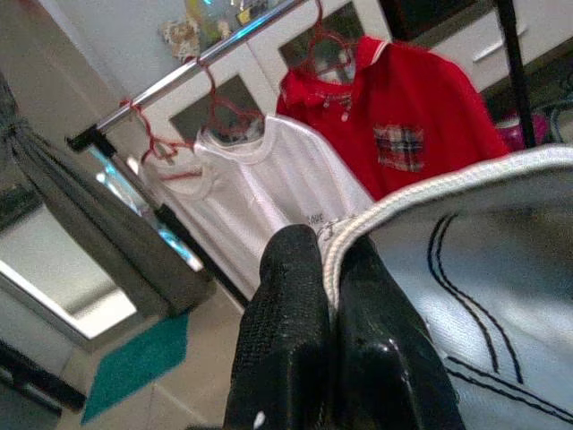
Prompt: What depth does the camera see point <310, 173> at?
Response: Roughly 58.4 cm.

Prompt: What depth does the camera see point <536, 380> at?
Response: Roughly 9.3 cm.

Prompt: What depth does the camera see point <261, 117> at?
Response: Roughly 59.8 cm.

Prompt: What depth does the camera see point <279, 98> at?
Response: Roughly 69.3 cm.

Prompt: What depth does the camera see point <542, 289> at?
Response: Roughly 10.3 cm.

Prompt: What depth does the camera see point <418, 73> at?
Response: Roughly 51.2 cm.

